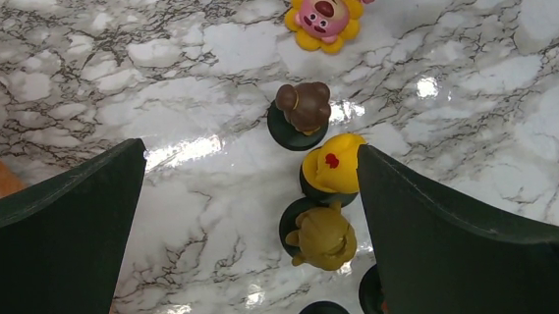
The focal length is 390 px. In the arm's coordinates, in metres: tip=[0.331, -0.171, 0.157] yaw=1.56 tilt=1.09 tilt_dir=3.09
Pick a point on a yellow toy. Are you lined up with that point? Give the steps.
Yellow toy: pixel (334, 164)
Spot straight below the gripper: (239, 171)
Gap right in the image ≈ 0.056 m
Gap up in the image ≈ 0.003 m
Image right, in the arm's axes = (cos(yaw), sin(yaw)) = (cos(1.56), sin(1.56)) = (0.011, 1.000)
Image up, in the arm's axes = (-sin(yaw), cos(yaw)) = (-1.000, 0.011)
Move = gap right · image right + gap up · image up = 0.056 · (0.011, 1.000) + 0.003 · (-1.000, 0.011) = (-0.002, 0.056) m
Target = tip + move = (0.331, -0.171) + (-0.002, 0.056) = (0.329, -0.115) m
Distance to move = √((-0.002)² + 0.056²) = 0.056 m
Lined up (within 0.02 m)? 0.056 ≥ 0.02, so no
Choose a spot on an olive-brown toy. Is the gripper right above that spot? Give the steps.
Olive-brown toy: pixel (323, 235)
Spot straight below the gripper: (239, 171)
Gap right in the image ≈ 0.049 m
Gap up in the image ≈ -0.040 m
Image right, in the arm's axes = (cos(yaw), sin(yaw)) = (cos(1.56), sin(1.56)) = (0.011, 1.000)
Image up, in the arm's axes = (-sin(yaw), cos(yaw)) = (-1.000, 0.011)
Move = gap right · image right + gap up · image up = 0.049 · (0.011, 1.000) + (-0.040) · (-1.000, 0.011) = (0.041, 0.049) m
Target = tip + move = (0.331, -0.171) + (0.041, 0.049) = (0.372, -0.122) m
Distance to move = √(0.041² + 0.049²) = 0.064 m
Lined up (within 0.02 m)? 0.064 ≥ 0.02, so no
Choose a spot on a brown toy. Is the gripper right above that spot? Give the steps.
Brown toy: pixel (303, 107)
Spot straight below the gripper: (239, 171)
Gap right in the image ≈ 0.039 m
Gap up in the image ≈ 0.037 m
Image right, in the arm's axes = (cos(yaw), sin(yaw)) = (cos(1.56), sin(1.56)) = (0.011, 1.000)
Image up, in the arm's axes = (-sin(yaw), cos(yaw)) = (-1.000, 0.011)
Move = gap right · image right + gap up · image up = 0.039 · (0.011, 1.000) + 0.037 · (-1.000, 0.011) = (-0.037, 0.039) m
Target = tip + move = (0.331, -0.171) + (-0.037, 0.039) = (0.294, -0.132) m
Distance to move = √((-0.037)² + 0.039²) = 0.054 m
Lined up (within 0.02 m)? 0.054 ≥ 0.02, so no
